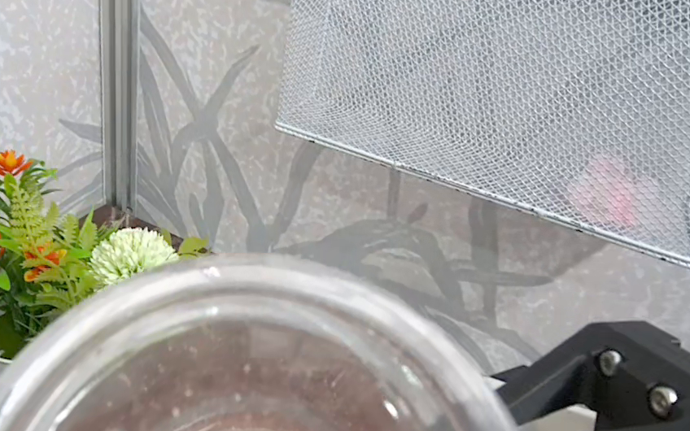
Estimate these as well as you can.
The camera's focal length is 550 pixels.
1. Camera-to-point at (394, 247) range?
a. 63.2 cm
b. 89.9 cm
a
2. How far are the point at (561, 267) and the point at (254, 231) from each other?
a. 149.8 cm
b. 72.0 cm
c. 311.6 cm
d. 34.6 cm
d
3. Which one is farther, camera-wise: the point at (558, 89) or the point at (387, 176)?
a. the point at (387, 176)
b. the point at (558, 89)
a
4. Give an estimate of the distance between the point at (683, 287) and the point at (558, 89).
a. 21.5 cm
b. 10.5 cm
a
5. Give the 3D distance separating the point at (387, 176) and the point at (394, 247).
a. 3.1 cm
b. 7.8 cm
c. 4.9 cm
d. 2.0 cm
b
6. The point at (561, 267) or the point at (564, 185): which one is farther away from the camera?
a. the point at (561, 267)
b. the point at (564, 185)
a
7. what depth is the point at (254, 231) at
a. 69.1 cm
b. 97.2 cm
a
